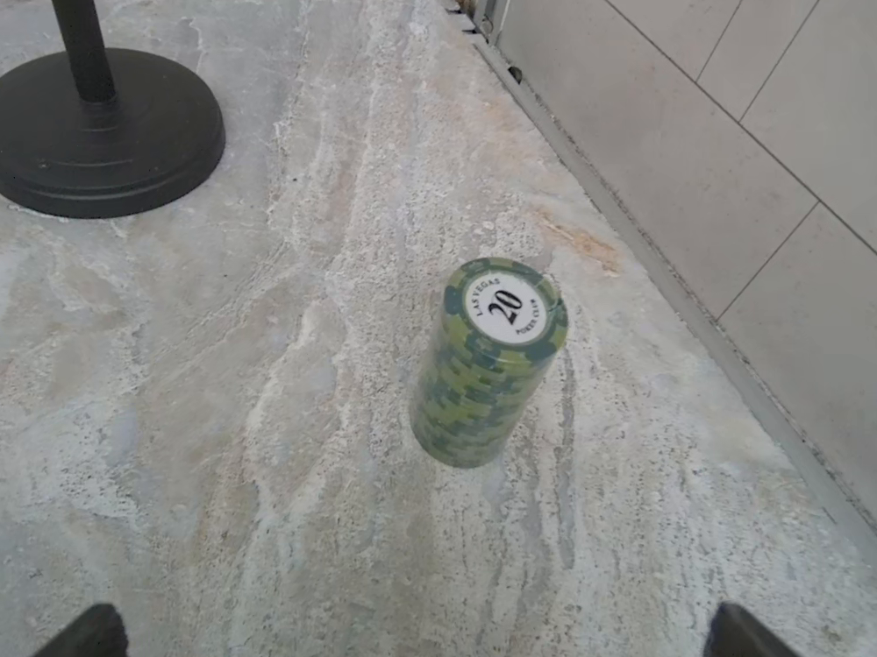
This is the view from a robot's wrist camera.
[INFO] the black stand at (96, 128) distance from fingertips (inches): 10.4
